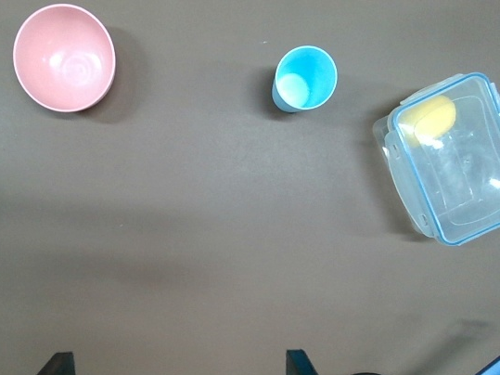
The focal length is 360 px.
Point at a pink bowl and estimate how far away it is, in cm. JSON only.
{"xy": [64, 50], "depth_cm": 50.4}
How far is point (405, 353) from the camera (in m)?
0.579
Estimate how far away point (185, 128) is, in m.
0.532
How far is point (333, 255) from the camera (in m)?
0.558
